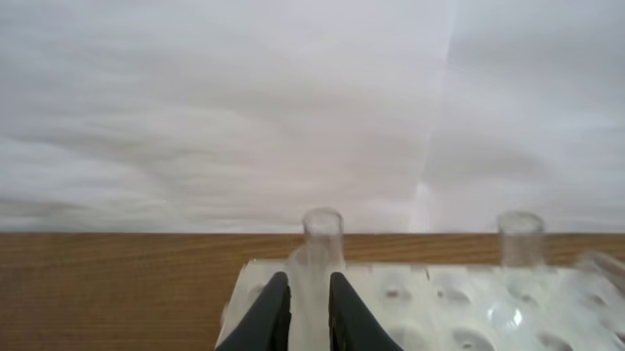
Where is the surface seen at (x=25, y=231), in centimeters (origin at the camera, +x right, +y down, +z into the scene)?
(-30.3, 6.0, 33.9)

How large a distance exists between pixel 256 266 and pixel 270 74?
16.4 centimetres

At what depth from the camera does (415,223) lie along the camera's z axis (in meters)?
0.30

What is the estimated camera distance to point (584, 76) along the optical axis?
0.754 ft

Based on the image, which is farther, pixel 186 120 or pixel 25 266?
pixel 25 266

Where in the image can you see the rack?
(439, 302)

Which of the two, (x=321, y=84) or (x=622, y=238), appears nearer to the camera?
(x=321, y=84)

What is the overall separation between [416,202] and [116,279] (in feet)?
0.92

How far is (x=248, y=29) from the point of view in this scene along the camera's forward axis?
22.5cm

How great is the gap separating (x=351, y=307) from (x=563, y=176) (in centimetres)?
29.1

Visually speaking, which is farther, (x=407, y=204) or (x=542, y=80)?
(x=407, y=204)

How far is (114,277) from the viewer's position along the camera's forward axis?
28.3 centimetres

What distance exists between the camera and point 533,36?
0.22 metres

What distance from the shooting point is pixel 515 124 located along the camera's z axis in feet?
0.81

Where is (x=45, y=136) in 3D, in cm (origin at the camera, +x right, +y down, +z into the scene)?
(-23.0, -3.6, 27.7)

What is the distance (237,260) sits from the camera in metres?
0.30

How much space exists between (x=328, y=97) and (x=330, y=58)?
0.03 metres

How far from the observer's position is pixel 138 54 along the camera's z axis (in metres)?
0.24
